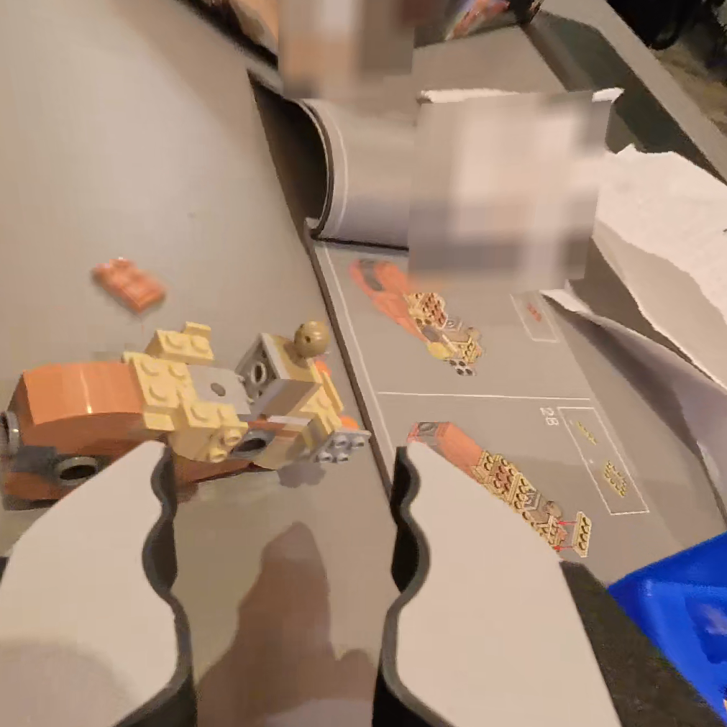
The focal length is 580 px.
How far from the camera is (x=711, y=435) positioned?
0.302 m

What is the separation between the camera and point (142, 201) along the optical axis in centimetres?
26.3

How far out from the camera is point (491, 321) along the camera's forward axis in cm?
30.1

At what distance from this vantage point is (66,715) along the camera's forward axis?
0.184 ft

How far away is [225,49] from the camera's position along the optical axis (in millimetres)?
380

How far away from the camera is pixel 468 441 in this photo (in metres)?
0.241

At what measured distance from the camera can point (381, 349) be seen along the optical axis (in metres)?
0.256

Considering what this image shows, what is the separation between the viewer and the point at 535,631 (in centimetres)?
7.7
